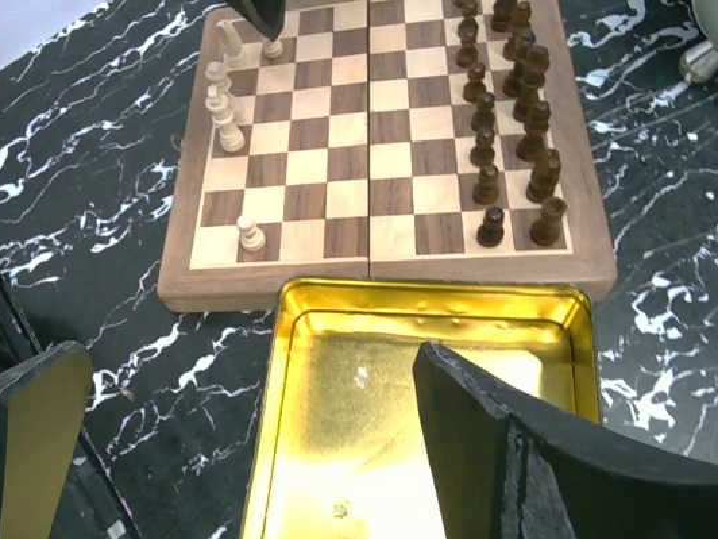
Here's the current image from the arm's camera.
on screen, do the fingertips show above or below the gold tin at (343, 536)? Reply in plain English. In the image, the fingertips are above the gold tin at (343, 536).
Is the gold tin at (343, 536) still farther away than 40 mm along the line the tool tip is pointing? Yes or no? no
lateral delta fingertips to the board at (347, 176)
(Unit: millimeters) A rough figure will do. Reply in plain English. Just about 58 mm to the right.
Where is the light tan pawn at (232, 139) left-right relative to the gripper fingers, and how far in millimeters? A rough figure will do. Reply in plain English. Roughly 23 mm to the left.
